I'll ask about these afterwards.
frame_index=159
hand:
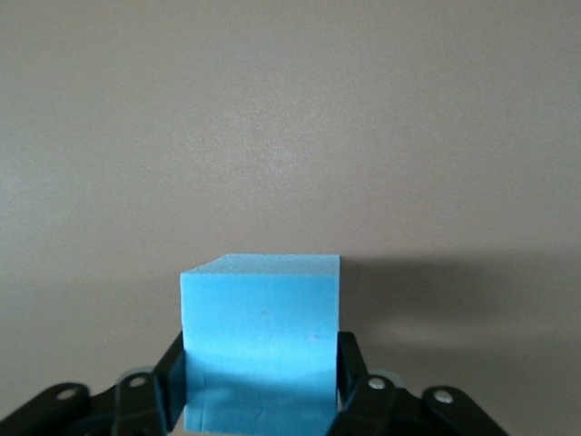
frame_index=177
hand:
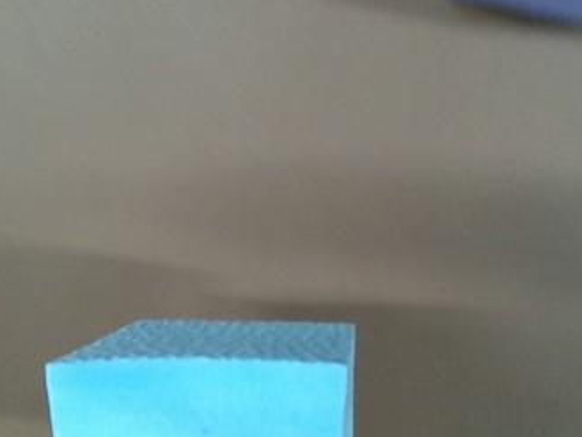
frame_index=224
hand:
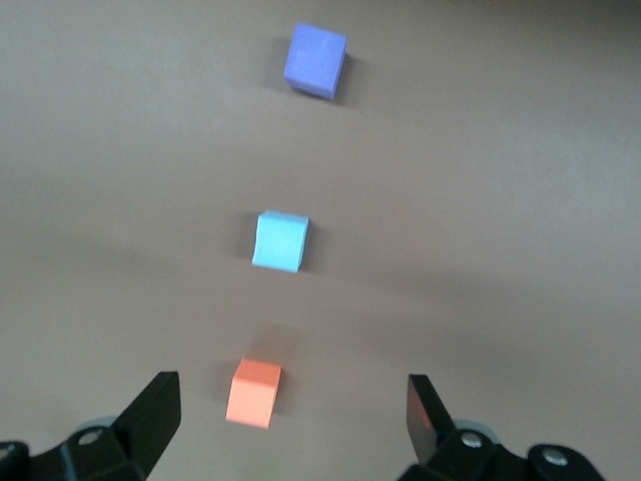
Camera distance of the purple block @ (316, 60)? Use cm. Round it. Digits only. 44
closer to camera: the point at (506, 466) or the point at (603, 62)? point at (506, 466)
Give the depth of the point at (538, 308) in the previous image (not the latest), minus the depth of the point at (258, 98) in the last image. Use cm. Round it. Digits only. -26
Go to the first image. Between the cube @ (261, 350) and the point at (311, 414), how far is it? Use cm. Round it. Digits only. 3
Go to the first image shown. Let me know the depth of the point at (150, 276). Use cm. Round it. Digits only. 20
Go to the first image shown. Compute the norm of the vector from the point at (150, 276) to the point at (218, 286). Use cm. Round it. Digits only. 9
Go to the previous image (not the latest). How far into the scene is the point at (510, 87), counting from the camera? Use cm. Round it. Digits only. 24
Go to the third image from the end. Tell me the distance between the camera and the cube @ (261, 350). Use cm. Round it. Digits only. 12
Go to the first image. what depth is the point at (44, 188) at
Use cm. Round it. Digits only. 21
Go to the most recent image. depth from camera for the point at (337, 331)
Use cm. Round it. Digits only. 57
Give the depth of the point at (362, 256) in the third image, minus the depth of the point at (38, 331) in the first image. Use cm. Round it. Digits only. 34
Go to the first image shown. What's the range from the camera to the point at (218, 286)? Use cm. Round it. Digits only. 12
